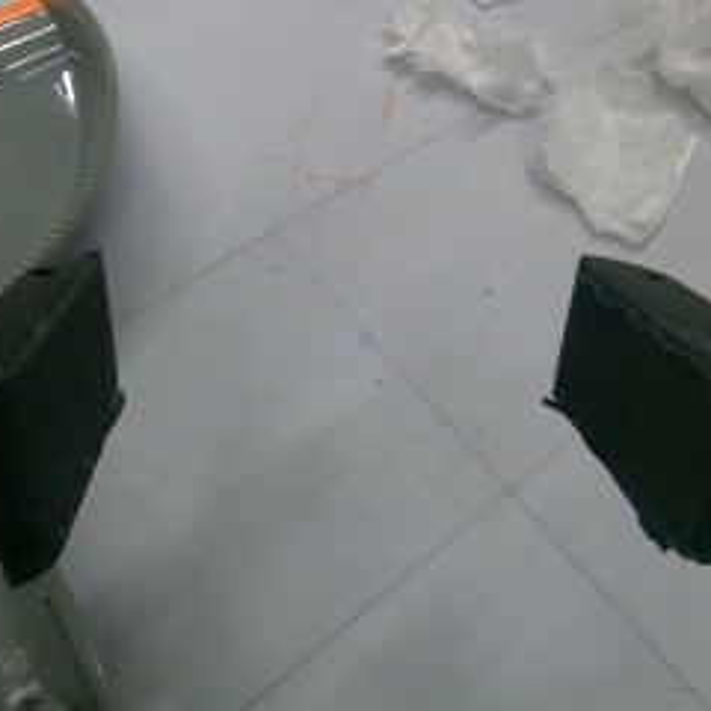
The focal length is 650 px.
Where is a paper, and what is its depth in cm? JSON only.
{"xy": [620, 146], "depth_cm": 19.0}
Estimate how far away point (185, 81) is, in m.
0.213
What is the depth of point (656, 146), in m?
0.190
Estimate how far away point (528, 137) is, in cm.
19.9
